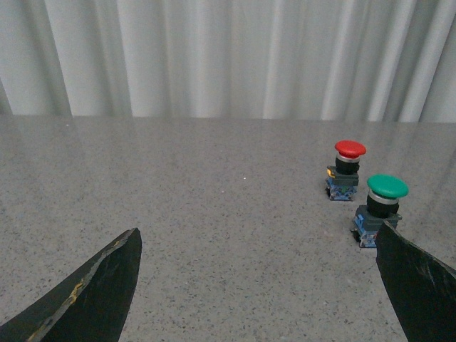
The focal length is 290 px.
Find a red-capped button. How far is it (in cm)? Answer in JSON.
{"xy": [350, 149], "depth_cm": 35.6}
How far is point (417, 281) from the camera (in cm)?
7.9
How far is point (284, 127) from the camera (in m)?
0.649
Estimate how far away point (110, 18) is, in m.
0.615
